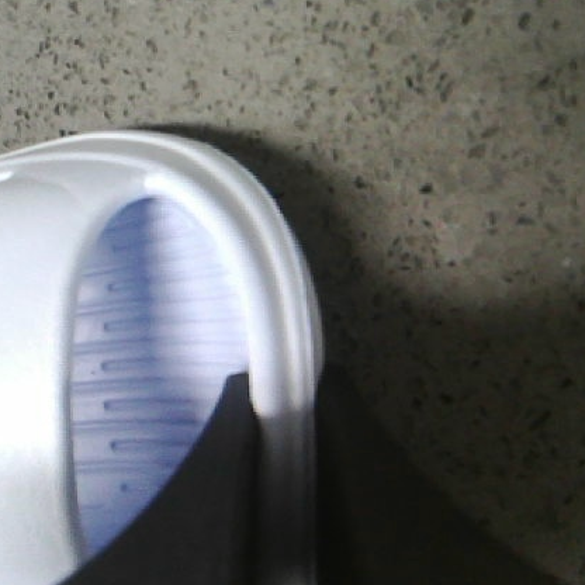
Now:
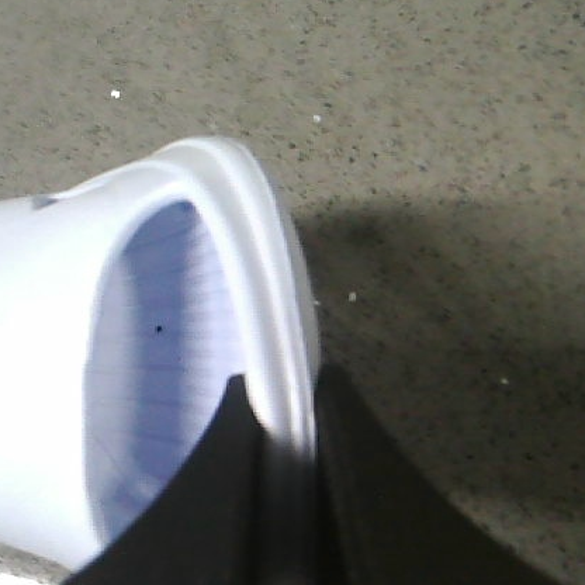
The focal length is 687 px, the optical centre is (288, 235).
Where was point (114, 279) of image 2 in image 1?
moved
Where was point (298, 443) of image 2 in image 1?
moved
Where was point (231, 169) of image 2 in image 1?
moved
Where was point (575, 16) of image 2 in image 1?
out of view
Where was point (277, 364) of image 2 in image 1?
moved
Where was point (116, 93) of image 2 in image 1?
out of view
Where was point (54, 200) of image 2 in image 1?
moved
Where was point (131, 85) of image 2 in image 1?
out of view
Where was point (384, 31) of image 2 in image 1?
out of view
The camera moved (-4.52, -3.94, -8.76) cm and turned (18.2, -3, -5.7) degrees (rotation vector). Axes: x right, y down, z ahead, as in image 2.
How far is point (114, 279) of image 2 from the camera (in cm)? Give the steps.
Match in image 1: it moved, so can't triangulate
Depth ~ 14.5 cm
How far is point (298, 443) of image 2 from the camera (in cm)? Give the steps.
Match in image 1: it moved, so can't triangulate
Depth ~ 9.4 cm
